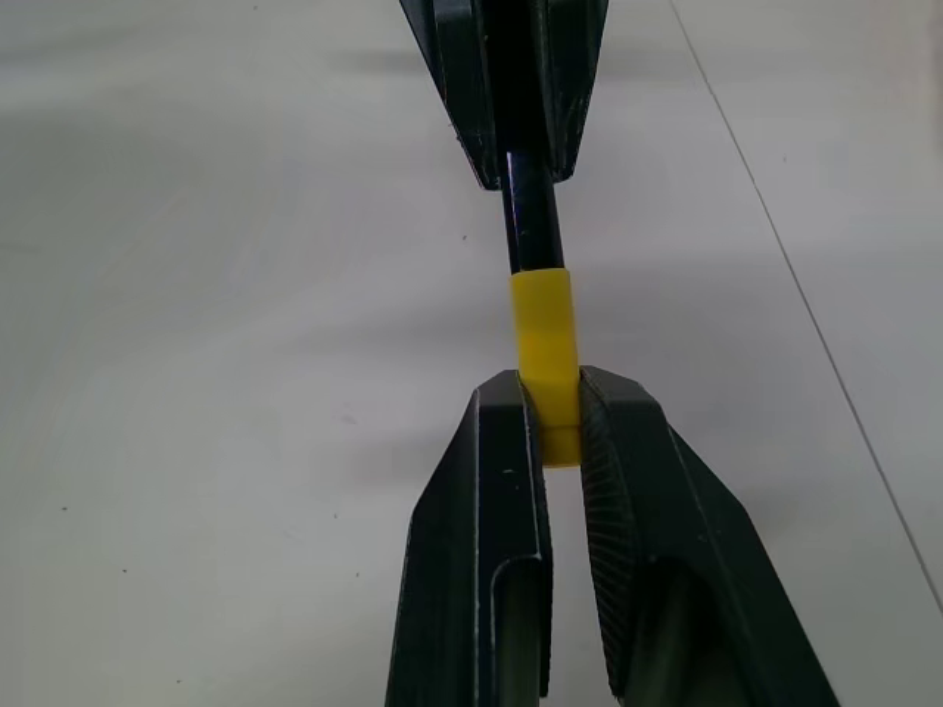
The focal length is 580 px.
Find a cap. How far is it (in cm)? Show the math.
Position in the image: (542, 361)
Endpoints: (539, 270), (559, 465)
Size in the image = √((559 − 539)² + (465 − 270)²) = 196 px
Physical size ≈ 3.1 cm
Depth = focal length × physical size / size in the image = 580 × 3.1 / 196 = 9.2 cm
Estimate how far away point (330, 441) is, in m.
0.18
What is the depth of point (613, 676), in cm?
7.2
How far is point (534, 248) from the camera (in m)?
0.10
